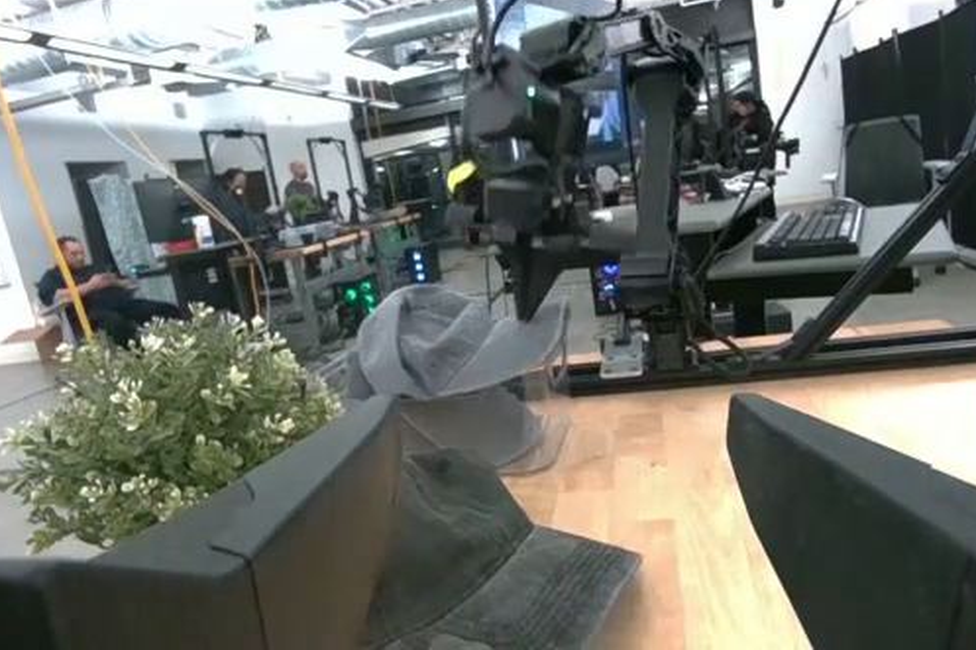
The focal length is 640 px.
Aiming the tool tip at the hat located at (497, 582) without moving forward requires 1 centimeter to the left and 24 centimeters down.
From the end effector fingertips to the brim located at (541, 607) it is 29 centimeters.
Along the tool axis, the hat located at (497, 582) sits beyond the tool tip by 21 centimeters.
